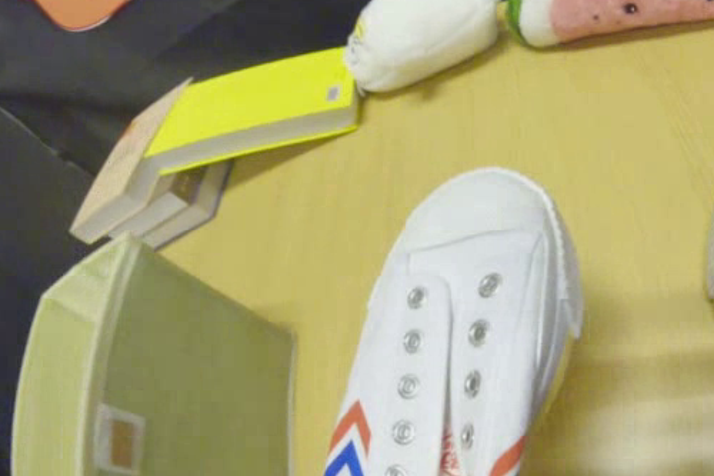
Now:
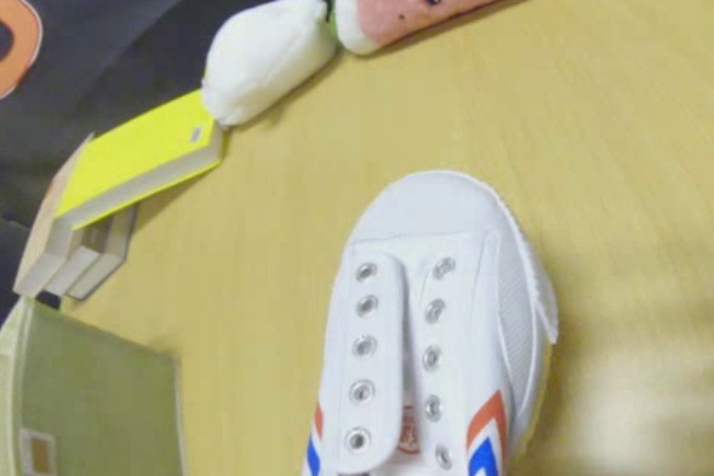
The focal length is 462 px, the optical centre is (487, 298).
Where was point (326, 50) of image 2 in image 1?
[493, 34]
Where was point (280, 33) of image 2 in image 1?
[456, 6]
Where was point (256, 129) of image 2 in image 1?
[401, 100]
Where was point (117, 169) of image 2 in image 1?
[228, 116]
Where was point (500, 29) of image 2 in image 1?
[690, 51]
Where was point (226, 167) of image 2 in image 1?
[360, 135]
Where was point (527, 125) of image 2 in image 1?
out of view
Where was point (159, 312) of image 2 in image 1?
[264, 280]
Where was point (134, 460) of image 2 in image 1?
[236, 453]
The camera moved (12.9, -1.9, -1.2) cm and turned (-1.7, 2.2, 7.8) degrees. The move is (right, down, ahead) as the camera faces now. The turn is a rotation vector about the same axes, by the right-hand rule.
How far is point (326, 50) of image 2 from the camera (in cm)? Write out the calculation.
In image 1: (493, 34)
Lens distortion: too large to triangulate
Depth ≈ 42.4 cm
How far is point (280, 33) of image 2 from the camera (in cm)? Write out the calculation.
In image 1: (456, 6)
Lens distortion: too large to triangulate
Depth ≈ 37.2 cm
